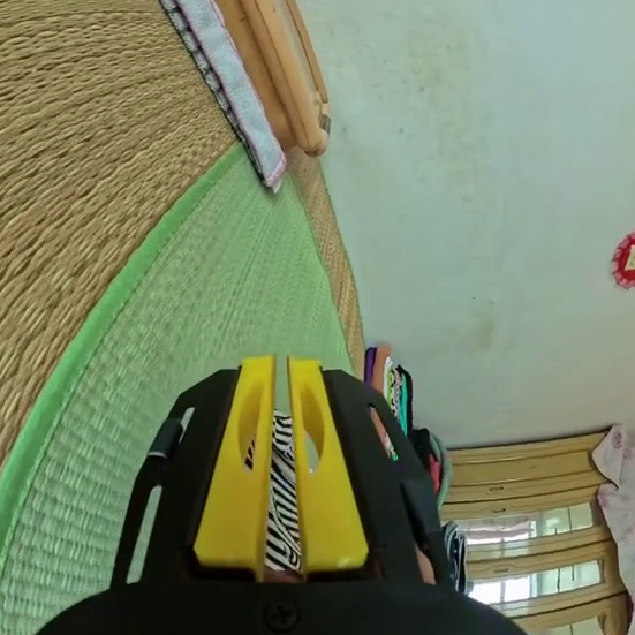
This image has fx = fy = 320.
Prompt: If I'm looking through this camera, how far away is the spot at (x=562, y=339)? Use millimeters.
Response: approximately 1628 mm

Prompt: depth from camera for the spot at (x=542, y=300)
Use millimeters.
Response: approximately 1458 mm

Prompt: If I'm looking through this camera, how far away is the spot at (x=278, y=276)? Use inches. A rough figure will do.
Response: approximately 23 in

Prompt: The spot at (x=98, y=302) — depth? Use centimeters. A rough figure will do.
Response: approximately 20 cm

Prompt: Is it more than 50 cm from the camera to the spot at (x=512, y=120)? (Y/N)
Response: Y

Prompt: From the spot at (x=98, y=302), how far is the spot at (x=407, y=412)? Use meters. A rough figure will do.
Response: approximately 1.56 m

